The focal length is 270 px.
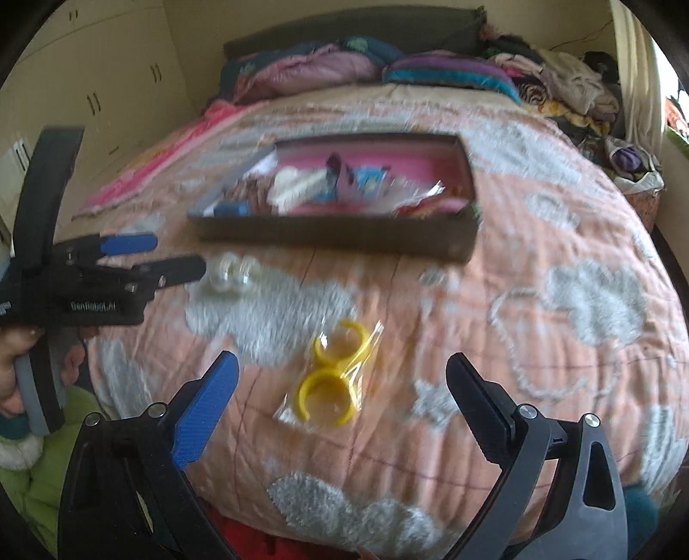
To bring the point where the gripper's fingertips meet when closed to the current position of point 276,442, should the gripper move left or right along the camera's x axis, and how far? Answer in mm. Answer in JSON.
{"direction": "left", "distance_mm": 43}

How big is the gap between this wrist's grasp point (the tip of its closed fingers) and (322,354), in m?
0.044

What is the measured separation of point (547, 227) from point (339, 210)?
0.744 ft

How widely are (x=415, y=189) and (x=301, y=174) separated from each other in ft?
0.433

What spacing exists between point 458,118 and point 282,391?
25.09 inches

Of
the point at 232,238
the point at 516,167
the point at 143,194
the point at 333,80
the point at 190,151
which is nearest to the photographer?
the point at 232,238

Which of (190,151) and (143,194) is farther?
(190,151)

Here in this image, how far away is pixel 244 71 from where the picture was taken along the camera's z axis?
99.7cm

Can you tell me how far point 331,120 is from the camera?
0.539m

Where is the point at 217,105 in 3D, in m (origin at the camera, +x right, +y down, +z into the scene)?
(-0.664, -0.940, 1.061)

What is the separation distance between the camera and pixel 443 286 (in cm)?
19.2

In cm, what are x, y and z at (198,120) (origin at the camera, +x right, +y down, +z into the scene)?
(-90.2, -101.7, 125.0)

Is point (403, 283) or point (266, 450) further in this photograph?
point (403, 283)

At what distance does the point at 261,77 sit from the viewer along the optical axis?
39.62 inches

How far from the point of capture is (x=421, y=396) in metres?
0.144

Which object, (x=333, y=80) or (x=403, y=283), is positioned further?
(x=333, y=80)

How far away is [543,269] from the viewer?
183 mm

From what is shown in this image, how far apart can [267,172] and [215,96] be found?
141.2 cm

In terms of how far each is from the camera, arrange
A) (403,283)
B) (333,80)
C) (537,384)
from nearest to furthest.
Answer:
(537,384), (403,283), (333,80)

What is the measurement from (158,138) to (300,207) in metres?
2.732

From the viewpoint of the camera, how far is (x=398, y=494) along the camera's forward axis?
0.114 meters

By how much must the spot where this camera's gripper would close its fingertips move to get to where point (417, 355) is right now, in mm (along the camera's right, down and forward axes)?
(48, 11, 32)

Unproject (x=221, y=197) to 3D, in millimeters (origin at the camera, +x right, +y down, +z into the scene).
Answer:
(-161, -113, 314)

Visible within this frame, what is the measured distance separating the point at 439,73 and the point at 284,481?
1323mm

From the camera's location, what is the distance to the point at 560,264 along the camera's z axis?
0.181 meters

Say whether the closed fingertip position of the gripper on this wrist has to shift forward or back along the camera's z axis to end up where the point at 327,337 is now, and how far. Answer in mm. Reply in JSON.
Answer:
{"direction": "forward", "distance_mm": 54}

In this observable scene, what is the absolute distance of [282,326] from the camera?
198 millimetres
